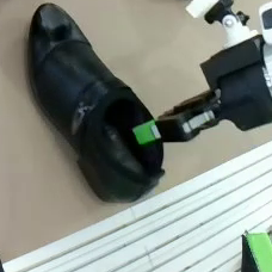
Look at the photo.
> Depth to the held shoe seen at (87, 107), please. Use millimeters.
I'd estimate 480 millimeters.
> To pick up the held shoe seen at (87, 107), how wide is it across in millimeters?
Close to 100 millimeters.
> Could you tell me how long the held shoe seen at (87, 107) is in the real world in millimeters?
That's around 262 millimeters.
